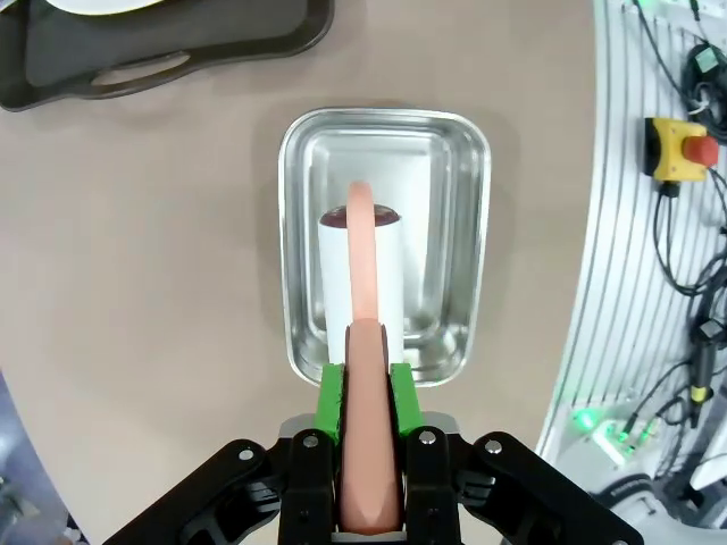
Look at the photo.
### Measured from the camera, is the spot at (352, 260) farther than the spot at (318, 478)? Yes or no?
Yes

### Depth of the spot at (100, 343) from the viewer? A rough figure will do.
32cm

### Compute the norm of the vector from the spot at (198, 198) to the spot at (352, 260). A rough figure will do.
18cm

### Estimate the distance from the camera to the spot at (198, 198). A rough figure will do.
29cm

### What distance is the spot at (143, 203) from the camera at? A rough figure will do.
29cm

